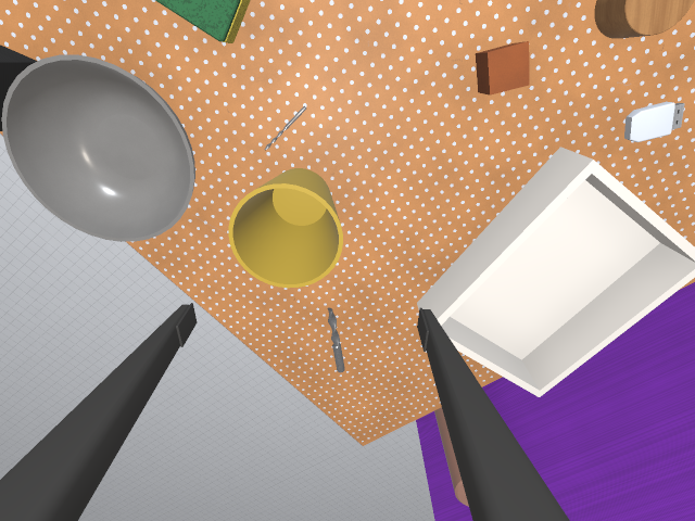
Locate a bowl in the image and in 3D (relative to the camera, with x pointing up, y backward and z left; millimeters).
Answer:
(98,148), at (94, -309, 208)

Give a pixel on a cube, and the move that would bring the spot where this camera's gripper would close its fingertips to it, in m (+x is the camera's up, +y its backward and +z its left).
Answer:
(503, 68), offset (0.160, -0.089, -0.128)

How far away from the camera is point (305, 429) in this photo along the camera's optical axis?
4.581ft

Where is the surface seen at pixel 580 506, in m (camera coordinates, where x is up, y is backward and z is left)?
(-0.310, -0.466, -0.293)

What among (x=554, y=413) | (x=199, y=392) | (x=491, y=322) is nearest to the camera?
(x=491, y=322)

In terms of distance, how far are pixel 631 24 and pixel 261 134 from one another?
27.1cm

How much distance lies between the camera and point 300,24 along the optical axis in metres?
0.272

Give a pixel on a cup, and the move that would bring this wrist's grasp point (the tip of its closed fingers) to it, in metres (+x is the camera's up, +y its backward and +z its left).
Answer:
(288, 230), offset (0.052, -0.160, 0.034)

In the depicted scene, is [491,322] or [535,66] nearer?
[535,66]

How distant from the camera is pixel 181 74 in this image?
0.942 ft

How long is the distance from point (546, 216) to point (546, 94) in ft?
0.318

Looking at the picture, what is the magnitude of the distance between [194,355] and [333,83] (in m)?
1.153

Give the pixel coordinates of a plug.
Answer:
[653,122]

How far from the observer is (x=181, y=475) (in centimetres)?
153.2

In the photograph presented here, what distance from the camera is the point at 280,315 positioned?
1.293 ft

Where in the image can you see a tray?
[558,275]

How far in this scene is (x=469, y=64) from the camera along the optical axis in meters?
0.284

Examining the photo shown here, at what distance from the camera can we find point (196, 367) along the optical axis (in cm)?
125.1

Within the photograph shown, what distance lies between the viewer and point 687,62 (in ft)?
0.928

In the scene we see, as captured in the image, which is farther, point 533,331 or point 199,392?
point 199,392

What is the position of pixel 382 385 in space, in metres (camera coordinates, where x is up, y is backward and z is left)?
(-0.150, -0.442, -0.042)

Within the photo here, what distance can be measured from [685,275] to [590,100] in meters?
0.171
